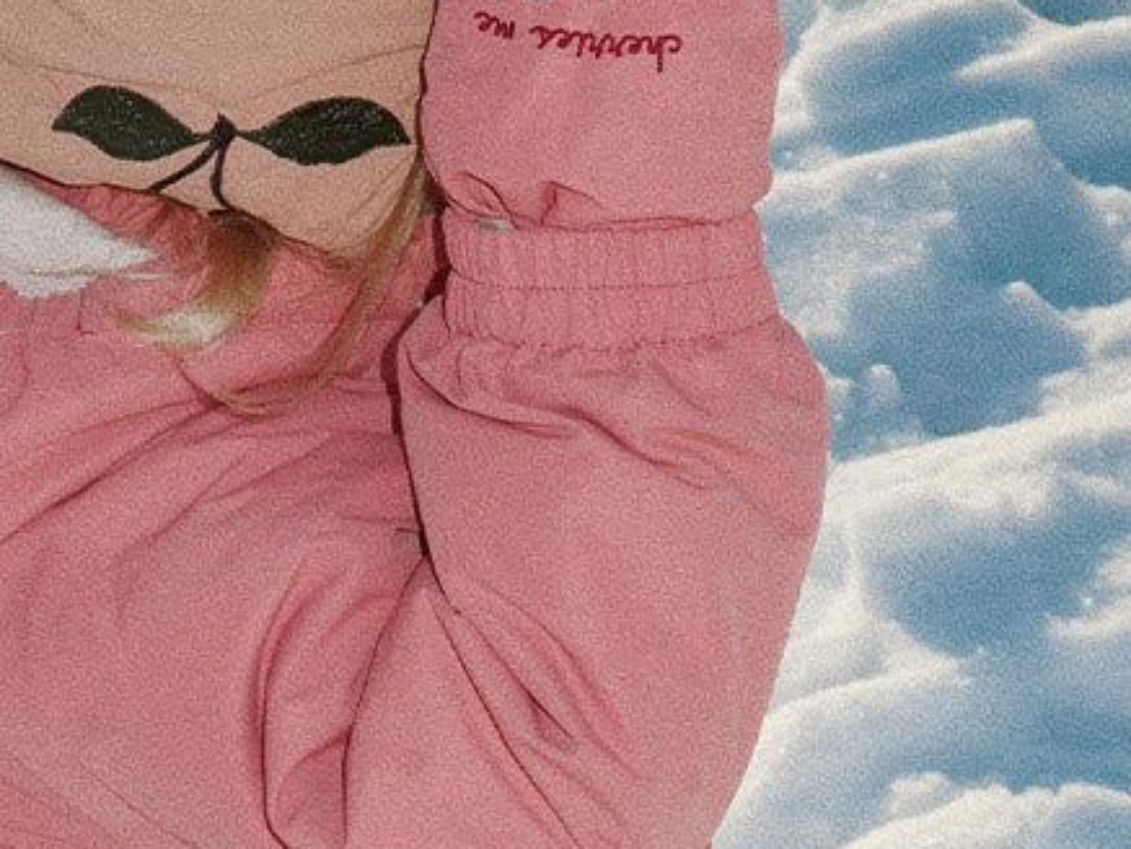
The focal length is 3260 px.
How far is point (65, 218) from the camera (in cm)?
79.4
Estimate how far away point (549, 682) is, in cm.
75.6
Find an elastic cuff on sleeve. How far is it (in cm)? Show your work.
Location: (604, 278)
Endpoints: (446, 275), (772, 286)
Span in pixels = sqrt((772 - 446)^2 + (286 - 275)^2) = 326 px
Physical span ≈ 7.7 cm
Depth = focal length * physical span / span in pixels = 3260 * 7.7 / 326 = 77.0 cm
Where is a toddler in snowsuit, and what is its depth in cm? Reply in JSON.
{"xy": [200, 741], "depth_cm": 77.2}
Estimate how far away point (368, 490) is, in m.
0.80
